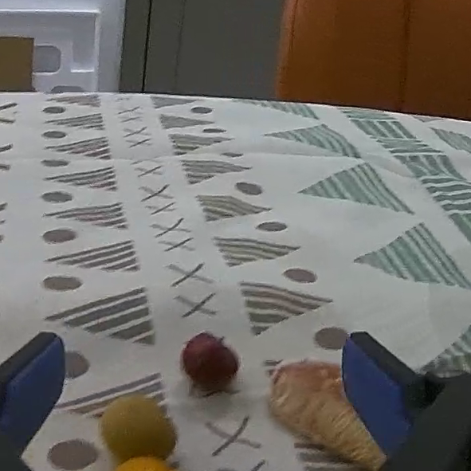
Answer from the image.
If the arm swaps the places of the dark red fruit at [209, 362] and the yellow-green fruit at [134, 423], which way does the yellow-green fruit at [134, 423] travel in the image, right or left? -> Right
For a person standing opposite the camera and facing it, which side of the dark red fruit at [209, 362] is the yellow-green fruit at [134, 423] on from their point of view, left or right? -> Right
